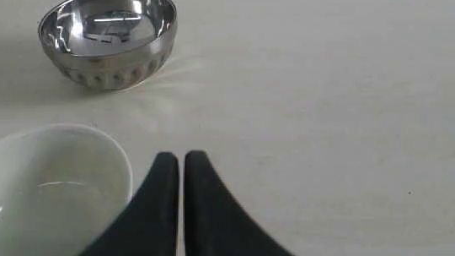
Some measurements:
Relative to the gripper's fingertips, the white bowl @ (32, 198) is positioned 0.111 meters to the left, 0.128 meters down and 0.160 meters forward.
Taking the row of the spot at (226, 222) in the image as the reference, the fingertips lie above it.
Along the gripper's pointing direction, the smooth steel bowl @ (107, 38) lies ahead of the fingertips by 0.324 meters.
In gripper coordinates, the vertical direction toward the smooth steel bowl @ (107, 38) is down.
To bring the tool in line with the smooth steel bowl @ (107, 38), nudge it left.
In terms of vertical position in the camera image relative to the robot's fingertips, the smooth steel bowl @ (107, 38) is further up.
